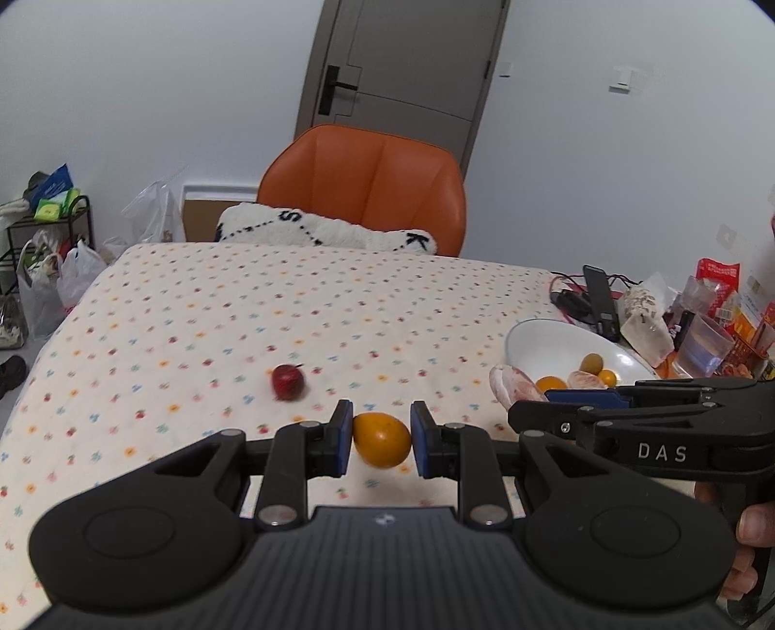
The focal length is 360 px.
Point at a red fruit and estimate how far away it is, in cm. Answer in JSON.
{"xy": [287, 382], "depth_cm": 24.4}
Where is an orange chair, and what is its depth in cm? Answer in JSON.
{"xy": [368, 189], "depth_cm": 81.6}
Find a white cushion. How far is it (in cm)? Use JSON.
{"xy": [325, 230], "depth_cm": 73.1}
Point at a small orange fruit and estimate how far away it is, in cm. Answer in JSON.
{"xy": [381, 439], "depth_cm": 13.9}
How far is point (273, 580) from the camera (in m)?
0.042
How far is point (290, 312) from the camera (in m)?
0.344
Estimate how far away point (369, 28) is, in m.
1.208
